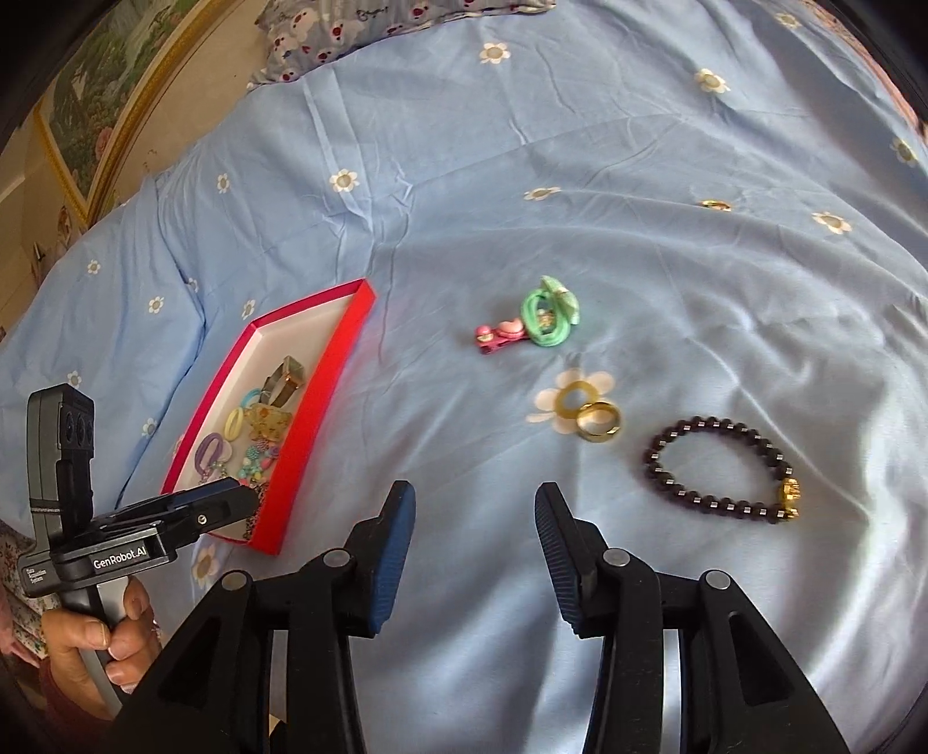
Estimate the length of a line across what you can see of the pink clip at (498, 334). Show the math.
Physical size ≈ 3.4 cm
Edges: (476, 343), (523, 325)
Size in the image = √((523 - 476)² + (343 - 325)²) = 50 px
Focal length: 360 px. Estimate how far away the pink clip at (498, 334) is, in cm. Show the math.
Distance from the camera = focal length · physical size / size in the image = 360 · 3.4 / 50 = 24.5 cm
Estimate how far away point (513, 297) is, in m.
0.276
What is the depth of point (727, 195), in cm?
24.7
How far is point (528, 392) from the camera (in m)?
0.208
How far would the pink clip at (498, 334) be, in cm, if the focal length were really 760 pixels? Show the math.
Distance from the camera = focal length · physical size / size in the image = 760 · 3.4 / 50 = 51.7 cm
